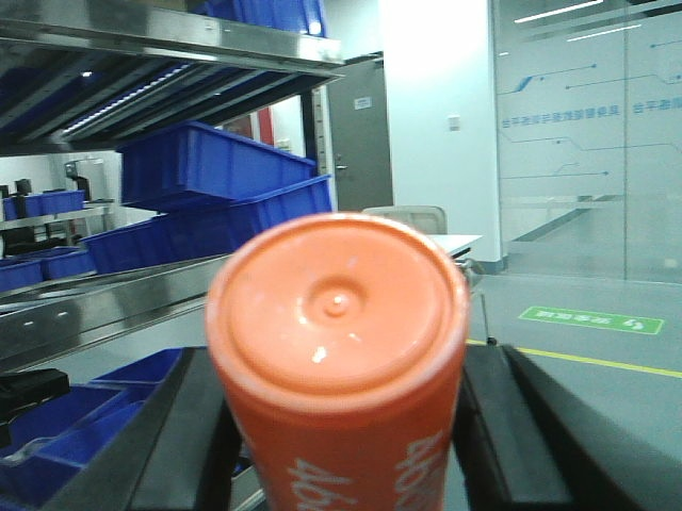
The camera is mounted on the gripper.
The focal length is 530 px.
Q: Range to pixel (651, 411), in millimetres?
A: 2925 millimetres.
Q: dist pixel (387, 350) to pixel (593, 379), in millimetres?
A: 3766 millimetres.
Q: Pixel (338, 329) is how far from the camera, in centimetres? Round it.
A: 8 centimetres.
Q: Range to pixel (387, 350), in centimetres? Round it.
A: 8 centimetres.
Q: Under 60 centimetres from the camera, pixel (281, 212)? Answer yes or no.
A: No.
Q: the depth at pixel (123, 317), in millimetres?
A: 974 millimetres.
